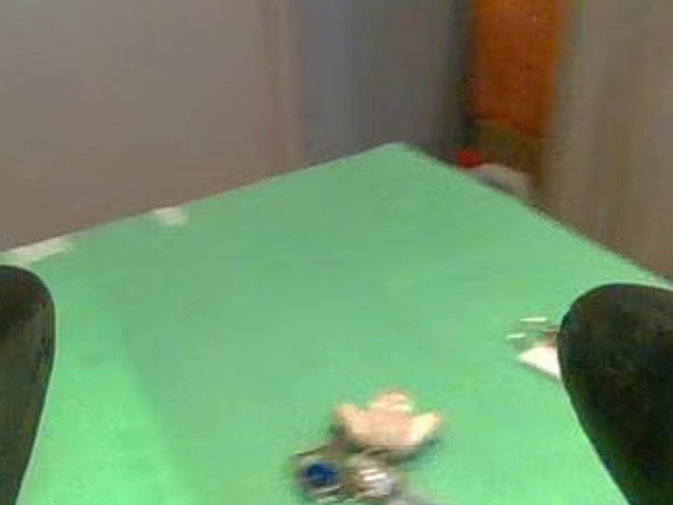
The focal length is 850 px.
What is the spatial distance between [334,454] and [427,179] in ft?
1.257

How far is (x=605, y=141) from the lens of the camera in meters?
1.098

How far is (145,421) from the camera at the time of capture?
489mm

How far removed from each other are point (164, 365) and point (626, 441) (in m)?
0.468

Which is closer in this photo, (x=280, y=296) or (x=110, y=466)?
(x=110, y=466)

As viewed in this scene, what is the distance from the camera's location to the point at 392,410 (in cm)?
45.8

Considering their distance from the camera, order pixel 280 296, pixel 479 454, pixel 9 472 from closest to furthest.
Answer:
1. pixel 9 472
2. pixel 479 454
3. pixel 280 296

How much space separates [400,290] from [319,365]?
0.102 meters

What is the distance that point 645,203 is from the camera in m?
1.088

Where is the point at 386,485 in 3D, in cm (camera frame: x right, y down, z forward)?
(2.4, 11.7, 43.2)

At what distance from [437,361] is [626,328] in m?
0.435

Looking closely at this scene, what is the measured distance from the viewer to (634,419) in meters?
0.092

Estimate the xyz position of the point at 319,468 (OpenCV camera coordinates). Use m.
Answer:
(-0.010, 0.112, 0.441)

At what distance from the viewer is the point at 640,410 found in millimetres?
90

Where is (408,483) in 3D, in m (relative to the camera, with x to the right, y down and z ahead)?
(0.036, 0.118, 0.439)

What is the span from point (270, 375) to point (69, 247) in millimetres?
269

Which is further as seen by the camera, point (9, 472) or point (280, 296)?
point (280, 296)

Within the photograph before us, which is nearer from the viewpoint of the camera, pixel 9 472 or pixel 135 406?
pixel 9 472

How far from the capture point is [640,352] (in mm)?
91

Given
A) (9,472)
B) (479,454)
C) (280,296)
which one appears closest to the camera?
(9,472)

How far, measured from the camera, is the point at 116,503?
433 millimetres

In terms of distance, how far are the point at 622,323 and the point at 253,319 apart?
493 mm

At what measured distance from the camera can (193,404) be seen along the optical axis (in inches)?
19.70
